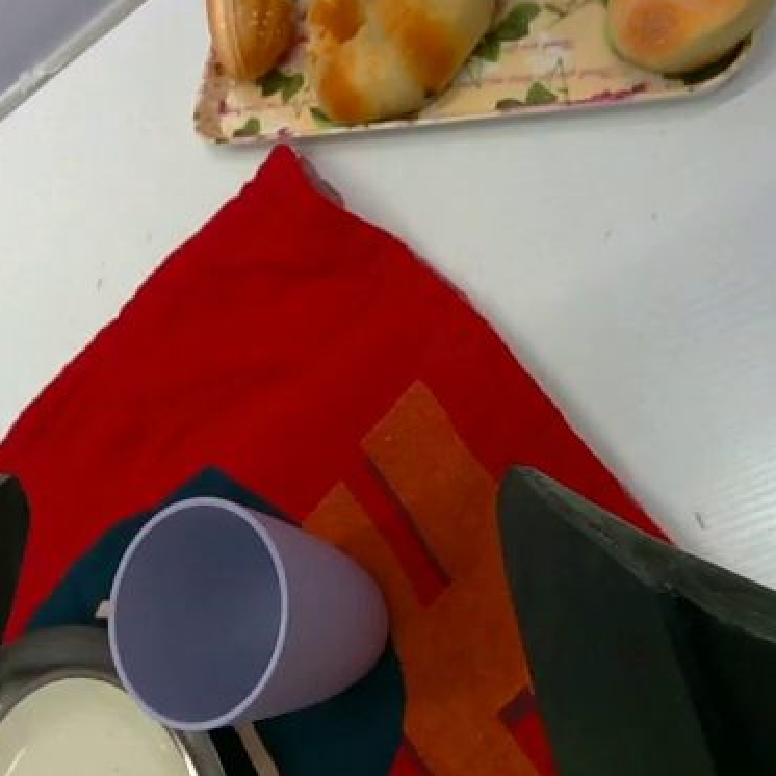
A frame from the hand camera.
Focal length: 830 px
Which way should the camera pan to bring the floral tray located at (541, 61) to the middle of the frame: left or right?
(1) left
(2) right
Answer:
(2) right
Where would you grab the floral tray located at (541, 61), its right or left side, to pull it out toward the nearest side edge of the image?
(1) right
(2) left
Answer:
(1) right
